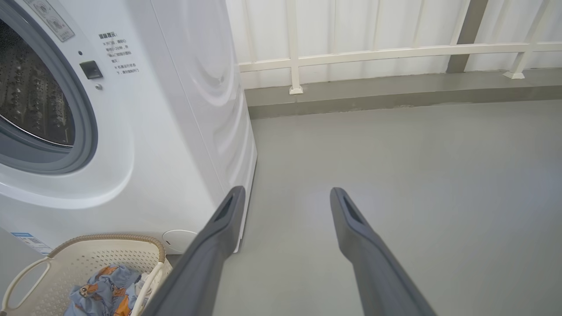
Compute the depth of the surface at [256, 244] in camera coordinates.
55.4 cm.

Could you estimate how far the surface at [264, 92] is from the camera?
117.0 cm.

Say the depth of the surface at [424, 179].
66.1 cm.

Is it the surface at [153, 185] or the surface at [420, 185] that's closer to the camera?
The surface at [153, 185].

If I drew a straight line from the surface at [264, 92] to the surface at [424, 179], how long would it be?
84.2 cm.

Say which is nearer to the lens: the surface at [422, 168] or the surface at [172, 116].
The surface at [172, 116].

Straight-line distance, the surface at [420, 185] to the surface at [153, 185]?
69.3 cm.

